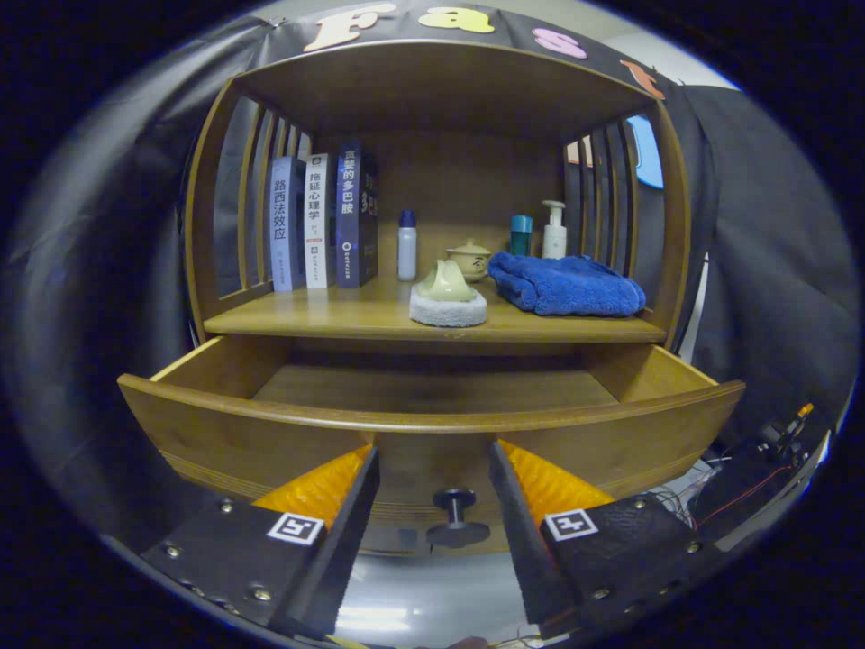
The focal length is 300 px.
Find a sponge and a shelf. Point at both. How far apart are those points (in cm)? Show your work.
Sponge: at (449, 310), depth ≈ 25.7 cm
Shelf: at (358, 318), depth ≈ 28.5 cm
Gap across the image ≈ 8.9 cm
Depth gap = 28.5 - 25.7 = 2.8 cm
Distance = √(gap across the image² + depth gap²) = √(8.9² + 2.8²) = 9.3 cm
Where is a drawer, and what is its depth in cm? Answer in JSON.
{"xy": [430, 424], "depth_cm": 13.2}
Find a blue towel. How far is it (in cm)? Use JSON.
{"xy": [567, 284], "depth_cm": 29.9}
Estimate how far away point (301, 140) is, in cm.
42.1
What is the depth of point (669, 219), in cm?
23.6
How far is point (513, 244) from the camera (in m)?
0.495
